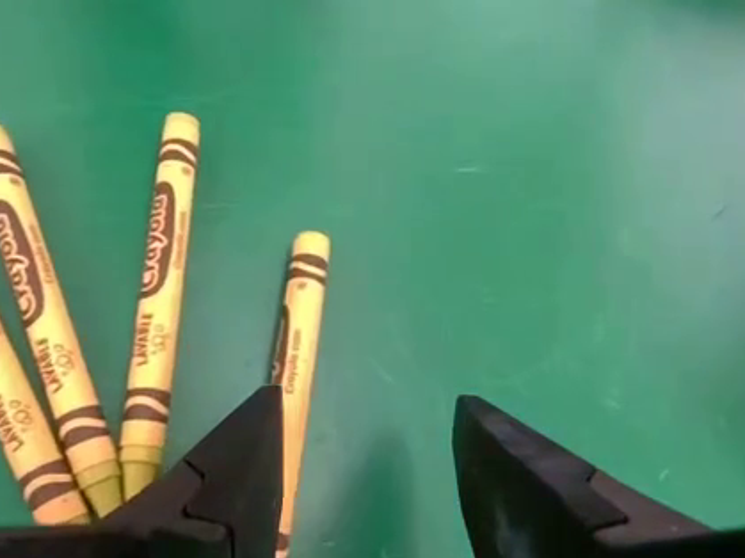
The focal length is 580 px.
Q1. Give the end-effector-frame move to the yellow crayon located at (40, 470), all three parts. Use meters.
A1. 0.059 to the left, then 0.005 down, then 0.009 back

